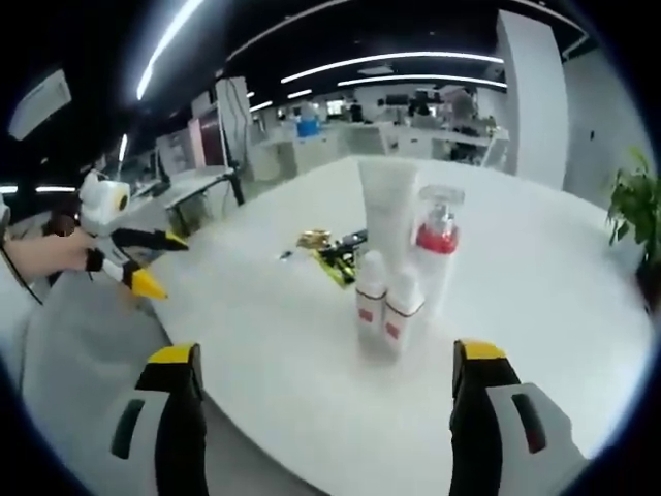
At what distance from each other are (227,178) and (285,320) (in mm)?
563

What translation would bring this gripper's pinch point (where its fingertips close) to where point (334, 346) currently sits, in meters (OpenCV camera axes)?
(-0.002, 0.060, 0.116)

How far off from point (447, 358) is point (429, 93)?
5.032 metres

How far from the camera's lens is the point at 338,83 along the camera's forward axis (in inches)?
154.58

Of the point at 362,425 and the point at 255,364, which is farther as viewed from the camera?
the point at 255,364

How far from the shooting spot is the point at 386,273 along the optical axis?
0.613 ft

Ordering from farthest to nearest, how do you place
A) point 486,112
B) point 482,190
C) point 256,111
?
point 256,111, point 486,112, point 482,190

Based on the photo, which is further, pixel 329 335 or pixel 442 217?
pixel 329 335

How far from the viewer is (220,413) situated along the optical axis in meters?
0.175

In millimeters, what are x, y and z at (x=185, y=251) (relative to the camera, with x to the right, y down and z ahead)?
(-386, 5, 513)

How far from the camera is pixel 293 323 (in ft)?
0.923

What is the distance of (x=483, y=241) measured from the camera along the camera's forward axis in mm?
360

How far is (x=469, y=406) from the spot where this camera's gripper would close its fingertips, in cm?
8.8

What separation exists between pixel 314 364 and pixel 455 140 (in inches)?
100.05

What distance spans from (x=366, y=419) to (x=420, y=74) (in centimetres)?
520.9

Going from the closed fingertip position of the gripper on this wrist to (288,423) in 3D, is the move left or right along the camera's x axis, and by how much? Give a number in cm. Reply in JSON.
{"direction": "left", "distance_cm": 4.9}

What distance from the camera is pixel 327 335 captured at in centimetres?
25.9

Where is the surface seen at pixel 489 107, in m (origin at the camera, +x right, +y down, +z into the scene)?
(3.338, -2.910, 2.825)

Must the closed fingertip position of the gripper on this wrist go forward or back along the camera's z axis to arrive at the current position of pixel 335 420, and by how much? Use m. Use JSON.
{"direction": "forward", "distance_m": 0.040}

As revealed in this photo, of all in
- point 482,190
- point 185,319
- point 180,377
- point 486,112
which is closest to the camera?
point 180,377

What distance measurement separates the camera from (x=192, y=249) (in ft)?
1.695

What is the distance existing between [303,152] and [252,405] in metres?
3.072

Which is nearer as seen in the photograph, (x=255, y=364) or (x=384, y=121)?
(x=255, y=364)

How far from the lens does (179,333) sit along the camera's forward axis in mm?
280

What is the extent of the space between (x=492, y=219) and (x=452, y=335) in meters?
0.368

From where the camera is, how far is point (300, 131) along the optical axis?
2.883 m

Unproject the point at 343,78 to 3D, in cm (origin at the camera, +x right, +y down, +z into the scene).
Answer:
(38.7, -387.8, 382.2)
